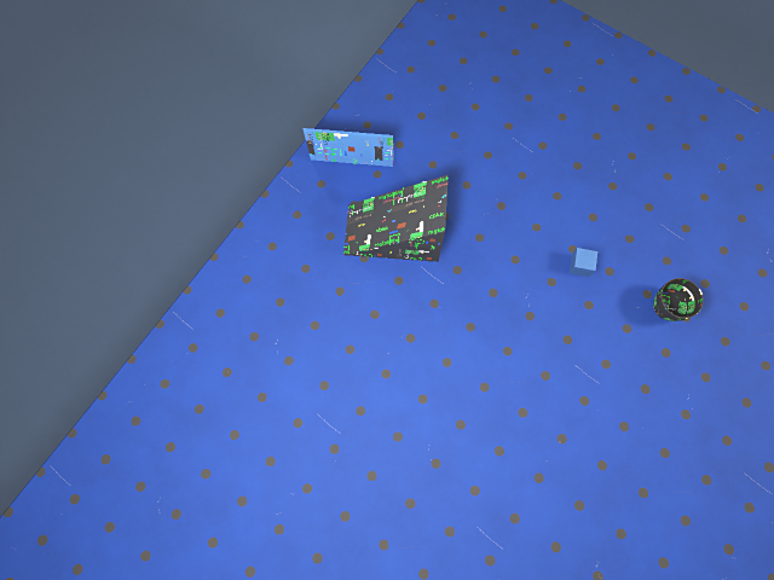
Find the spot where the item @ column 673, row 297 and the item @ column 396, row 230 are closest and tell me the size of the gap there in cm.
25.8
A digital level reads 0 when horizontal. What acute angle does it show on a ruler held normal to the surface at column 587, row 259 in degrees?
90
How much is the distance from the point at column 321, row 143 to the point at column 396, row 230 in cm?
15.0
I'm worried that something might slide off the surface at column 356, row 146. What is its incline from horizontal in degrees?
90
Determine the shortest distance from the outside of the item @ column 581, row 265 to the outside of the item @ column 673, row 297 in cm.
7.5
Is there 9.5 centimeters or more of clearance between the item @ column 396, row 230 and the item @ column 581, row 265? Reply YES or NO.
YES
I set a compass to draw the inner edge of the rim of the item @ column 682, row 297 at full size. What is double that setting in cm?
4.6
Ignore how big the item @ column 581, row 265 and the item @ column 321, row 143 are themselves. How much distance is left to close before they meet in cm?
25.2
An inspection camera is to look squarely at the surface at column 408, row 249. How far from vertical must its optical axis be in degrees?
90
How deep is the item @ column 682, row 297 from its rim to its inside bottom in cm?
3.1
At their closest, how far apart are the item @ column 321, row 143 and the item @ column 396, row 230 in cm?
5.8
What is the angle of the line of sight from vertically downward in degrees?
17
